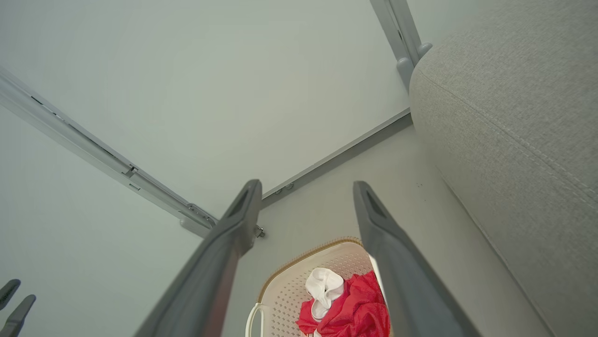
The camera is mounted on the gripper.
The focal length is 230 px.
With the point at [175, 231] as zero, what's the depth of the point at [212, 205], in cm?
In this image, the point at [212, 205] is behind the point at [175, 231] by roughly 16.3 centimeters.
Now determine: the point at [59, 243] or the point at [159, 117], which is farther from the camera?
Of the point at [59, 243] and the point at [159, 117], the one with the larger depth is the point at [159, 117].
Please estimate how far the point at [59, 243] lies from the point at [159, 117]. (in cm)
The distance separating the point at [59, 243] and the point at [159, 117] is roughly 43.7 centimeters.
Am I right that the point at [347, 39] is closer to the camera than the point at [466, 30], or not?
no
